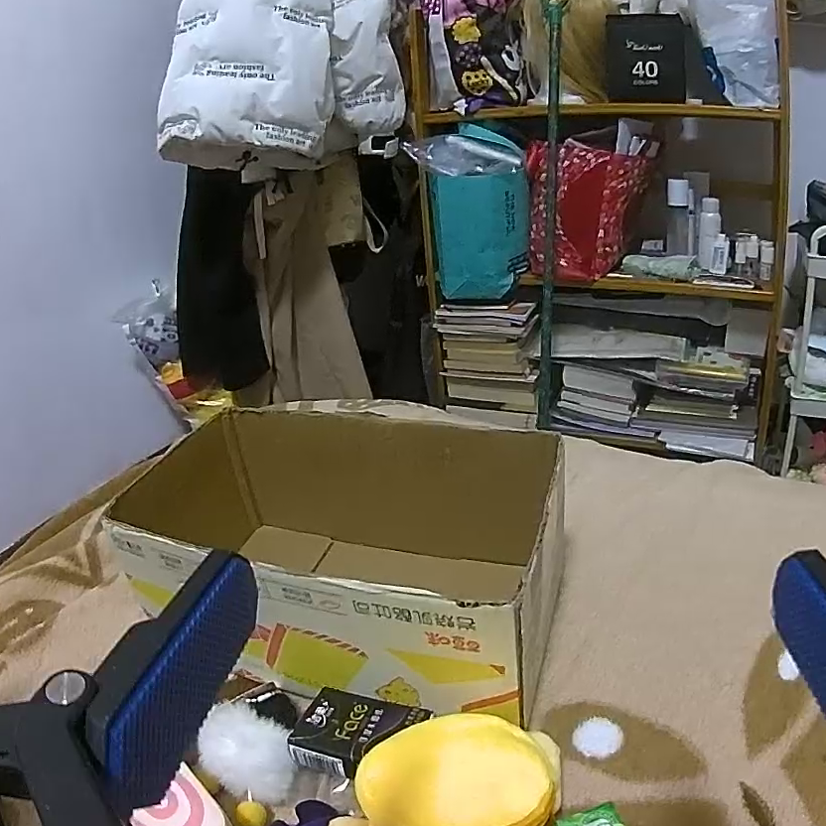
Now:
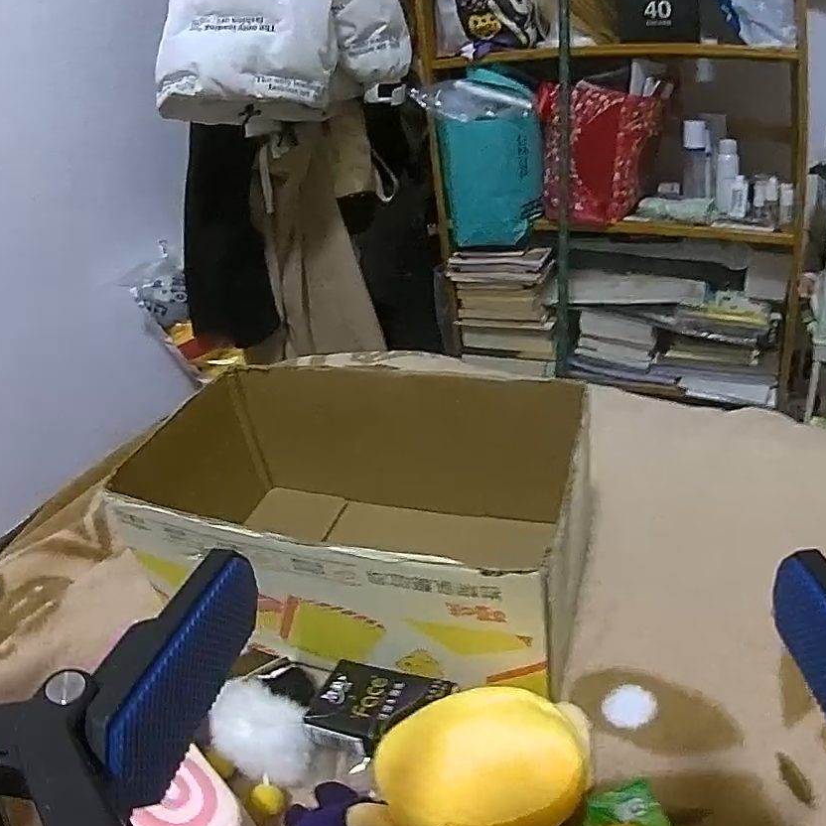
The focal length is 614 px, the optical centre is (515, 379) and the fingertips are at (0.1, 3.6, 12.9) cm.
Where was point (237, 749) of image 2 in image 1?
[223, 767]
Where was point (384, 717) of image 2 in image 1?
[364, 740]
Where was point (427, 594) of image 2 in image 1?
[407, 623]
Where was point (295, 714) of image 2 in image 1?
[279, 735]
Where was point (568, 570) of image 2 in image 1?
[540, 609]
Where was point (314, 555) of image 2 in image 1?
[303, 584]
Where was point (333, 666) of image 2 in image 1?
[316, 693]
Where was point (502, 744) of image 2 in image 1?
[475, 764]
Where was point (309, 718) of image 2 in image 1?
[293, 739]
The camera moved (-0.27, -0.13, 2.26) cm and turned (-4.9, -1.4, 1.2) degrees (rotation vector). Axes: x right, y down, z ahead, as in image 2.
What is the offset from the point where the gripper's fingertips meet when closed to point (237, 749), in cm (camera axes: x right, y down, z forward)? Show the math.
Same point in image 1: (223, 767)
Lens distortion: too large to triangulate
Depth: about 23.1 cm
Right of the camera: about -13.2 cm
Down from the camera: about 17.6 cm
Offset = (right, down, depth) - fingertips = (-13.2, 17.6, 23.1) - (0.1, 3.6, 12.9) = (-13.3, 14.0, 10.2) cm
Between the fingers? no
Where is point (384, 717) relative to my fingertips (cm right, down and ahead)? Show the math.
Same point in image 1: (364, 740)
Lens distortion: too large to triangulate
Depth: about 24.5 cm
Right of the camera: about -6.0 cm
Down from the camera: about 15.4 cm
Offset = (right, down, depth) - fingertips = (-6.0, 15.4, 24.5) - (0.1, 3.6, 12.9) = (-6.1, 11.8, 11.6) cm
Between the fingers? no
